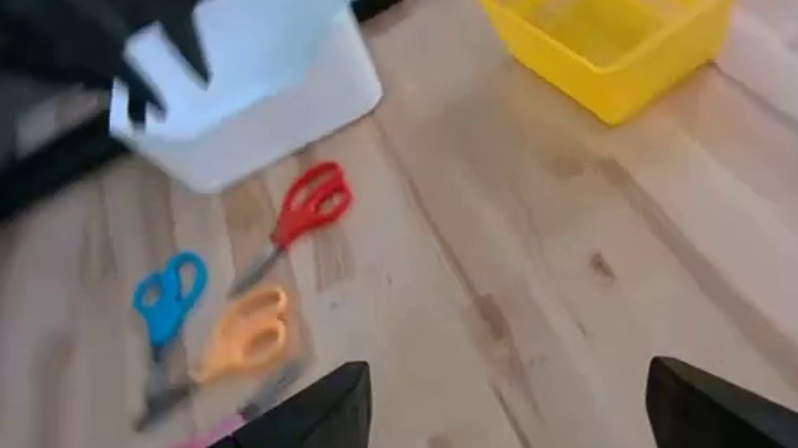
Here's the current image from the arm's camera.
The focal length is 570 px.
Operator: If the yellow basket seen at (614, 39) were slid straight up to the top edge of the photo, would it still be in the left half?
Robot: No
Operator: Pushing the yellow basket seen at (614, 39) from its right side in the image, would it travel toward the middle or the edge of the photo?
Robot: The middle
